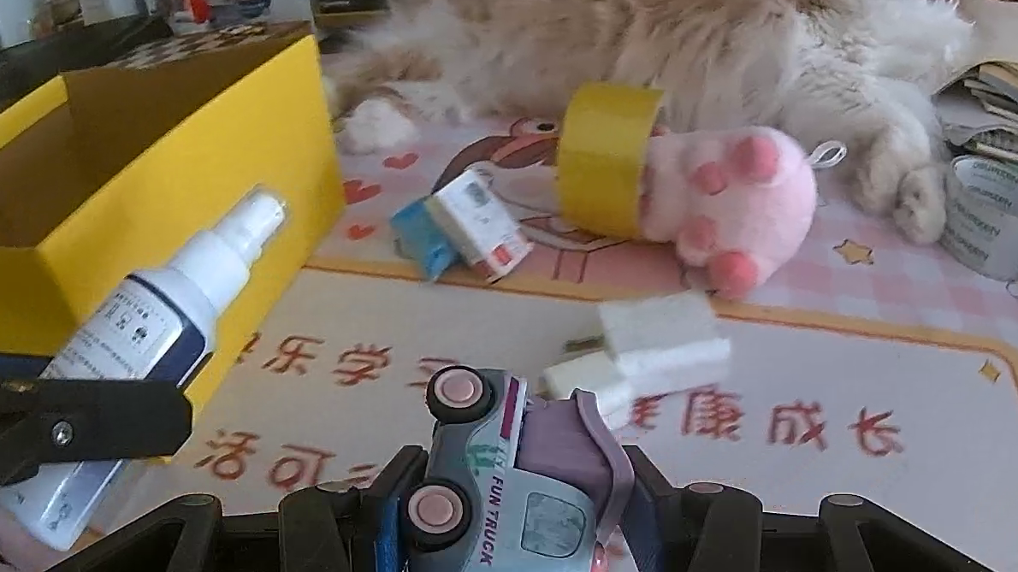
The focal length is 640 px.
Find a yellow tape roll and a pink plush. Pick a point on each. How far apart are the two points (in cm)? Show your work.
Yellow tape roll: at (600, 162), depth ≈ 29.8 cm
Pink plush: at (733, 196), depth ≈ 28.4 cm
Difference across the image ≈ 6.4 cm
Depth difference = 29.8 − 28.4 = 1.4 cm
Straight-line distance = √(difference across the image² + depth difference²) = √(6.4² + 1.4²) = 6.6 cm
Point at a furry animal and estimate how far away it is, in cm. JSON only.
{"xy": [847, 57], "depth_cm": 38.1}
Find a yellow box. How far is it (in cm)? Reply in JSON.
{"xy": [181, 142], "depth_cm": 23.4}
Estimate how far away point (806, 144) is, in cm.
39.2
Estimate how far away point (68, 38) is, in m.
0.743
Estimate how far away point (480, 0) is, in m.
0.441
